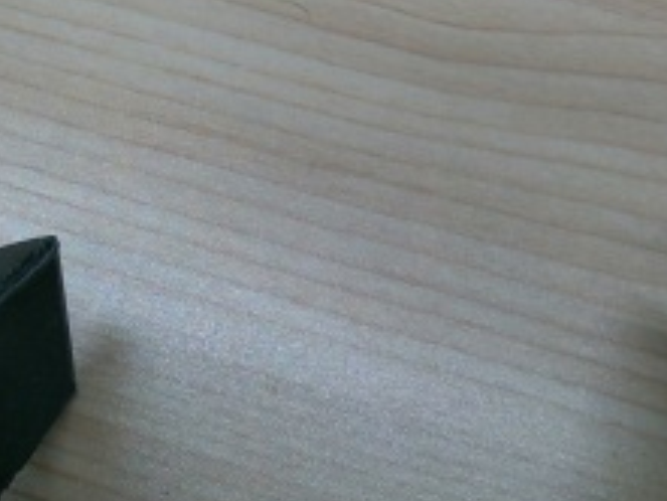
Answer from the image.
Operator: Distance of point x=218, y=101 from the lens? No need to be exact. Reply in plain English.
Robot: Approximately 0.12 m.
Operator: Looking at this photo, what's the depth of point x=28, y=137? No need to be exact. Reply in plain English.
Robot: Roughly 0.11 m.
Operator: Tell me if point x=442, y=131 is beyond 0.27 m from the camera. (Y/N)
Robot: N
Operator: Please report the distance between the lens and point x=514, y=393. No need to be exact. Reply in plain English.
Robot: Roughly 0.10 m.
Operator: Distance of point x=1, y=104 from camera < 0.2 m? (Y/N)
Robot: Y
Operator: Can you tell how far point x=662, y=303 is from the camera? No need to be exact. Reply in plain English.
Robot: Maybe 0.10 m.
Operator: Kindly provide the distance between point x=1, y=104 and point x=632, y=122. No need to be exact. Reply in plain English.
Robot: That's roughly 0.11 m.
